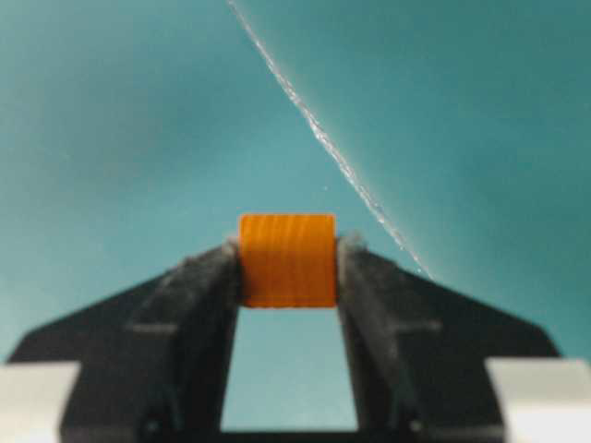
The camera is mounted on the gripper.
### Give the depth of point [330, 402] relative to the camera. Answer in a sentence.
The camera is separated from point [330, 402] by 31.8 centimeters.

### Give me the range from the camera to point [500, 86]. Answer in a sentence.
From the viewpoint of this photo, point [500, 86] is 31.2 centimeters away.

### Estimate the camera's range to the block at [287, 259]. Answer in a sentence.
From the viewpoint of this photo, the block at [287, 259] is 14.5 centimeters away.

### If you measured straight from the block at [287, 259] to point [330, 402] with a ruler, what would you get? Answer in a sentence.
Going straight from the block at [287, 259] to point [330, 402] covers 19.4 centimeters.

